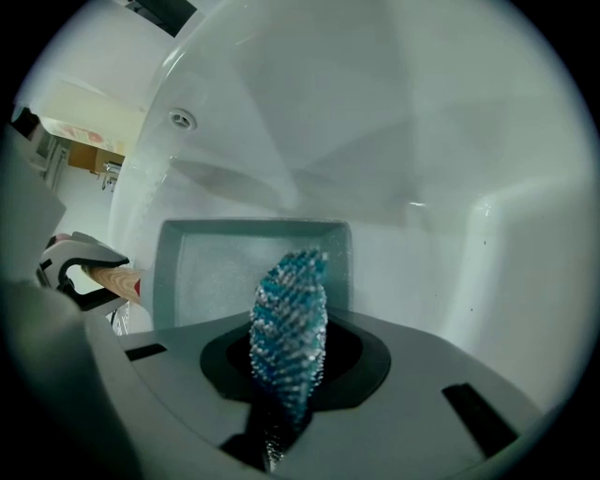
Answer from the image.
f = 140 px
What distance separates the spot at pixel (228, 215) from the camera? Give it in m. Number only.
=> 0.177
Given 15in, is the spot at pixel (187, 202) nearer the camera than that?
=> yes
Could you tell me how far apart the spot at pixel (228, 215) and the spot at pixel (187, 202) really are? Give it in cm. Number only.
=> 6.5
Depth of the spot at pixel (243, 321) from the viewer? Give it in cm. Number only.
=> 7.4
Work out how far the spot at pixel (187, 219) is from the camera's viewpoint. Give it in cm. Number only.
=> 12.0
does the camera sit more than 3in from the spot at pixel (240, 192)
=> yes
